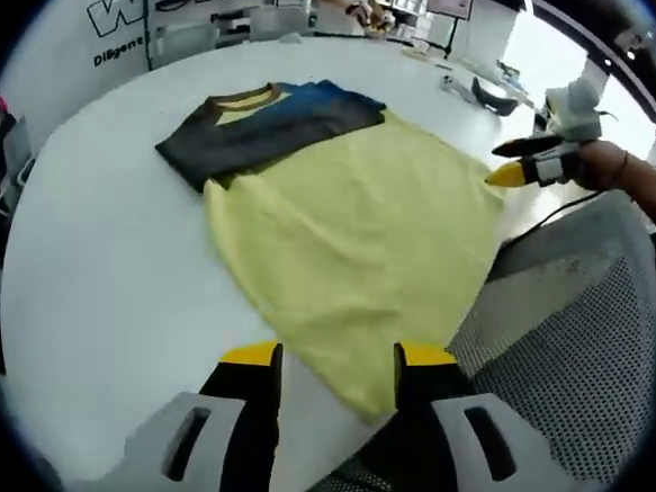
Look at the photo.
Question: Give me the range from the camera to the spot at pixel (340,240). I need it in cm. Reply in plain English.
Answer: About 19.5 centimetres from the camera.

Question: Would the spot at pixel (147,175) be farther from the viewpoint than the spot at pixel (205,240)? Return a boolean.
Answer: True

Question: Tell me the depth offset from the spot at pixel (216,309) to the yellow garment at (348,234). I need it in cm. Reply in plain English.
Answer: 4.4 centimetres behind.

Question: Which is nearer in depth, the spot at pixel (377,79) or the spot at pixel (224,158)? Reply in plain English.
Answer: The spot at pixel (224,158) is in front.

